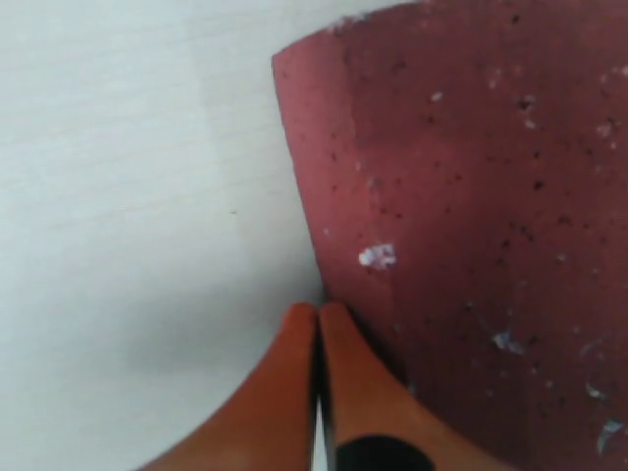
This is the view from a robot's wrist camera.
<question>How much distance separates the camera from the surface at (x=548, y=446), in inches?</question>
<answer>roughly 4.1 inches</answer>
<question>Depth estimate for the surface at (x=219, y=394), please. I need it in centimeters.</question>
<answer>roughly 14.0 centimeters</answer>
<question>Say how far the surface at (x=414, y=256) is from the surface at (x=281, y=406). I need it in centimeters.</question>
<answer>roughly 3.6 centimeters</answer>
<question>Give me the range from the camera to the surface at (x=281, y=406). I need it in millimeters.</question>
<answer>roughly 74 millimeters</answer>
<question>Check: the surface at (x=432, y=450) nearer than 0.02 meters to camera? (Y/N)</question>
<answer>N</answer>
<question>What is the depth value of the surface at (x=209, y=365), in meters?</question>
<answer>roughly 0.138 meters</answer>
